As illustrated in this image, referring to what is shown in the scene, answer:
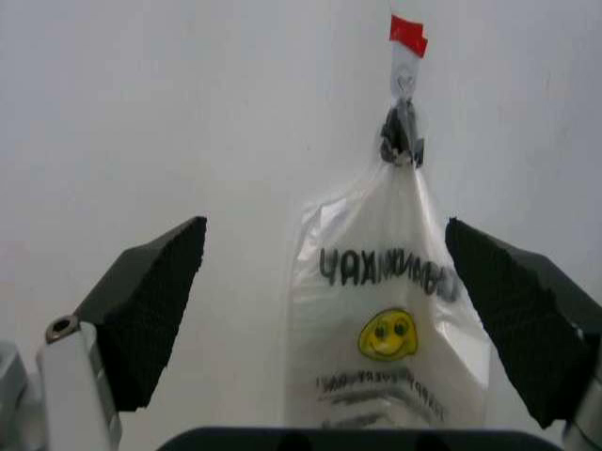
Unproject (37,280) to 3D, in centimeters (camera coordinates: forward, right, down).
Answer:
(36.5, -31.7, 4.8)

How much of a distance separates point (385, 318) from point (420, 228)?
0.364 feet

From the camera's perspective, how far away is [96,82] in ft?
1.19

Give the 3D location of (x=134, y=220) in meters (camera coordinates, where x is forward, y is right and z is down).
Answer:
(0.378, -0.205, -0.007)

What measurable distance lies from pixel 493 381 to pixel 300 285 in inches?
15.87

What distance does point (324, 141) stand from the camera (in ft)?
1.35

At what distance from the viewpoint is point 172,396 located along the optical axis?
40.7 cm

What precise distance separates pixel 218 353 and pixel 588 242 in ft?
2.21

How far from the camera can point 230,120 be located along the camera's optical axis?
39.0 cm

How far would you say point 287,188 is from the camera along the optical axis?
406mm

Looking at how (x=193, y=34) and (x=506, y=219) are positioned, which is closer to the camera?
(x=193, y=34)

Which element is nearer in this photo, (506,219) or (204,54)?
(204,54)

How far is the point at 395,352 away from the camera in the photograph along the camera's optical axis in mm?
456

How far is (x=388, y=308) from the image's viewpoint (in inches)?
17.62

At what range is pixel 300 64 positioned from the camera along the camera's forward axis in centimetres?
40.4
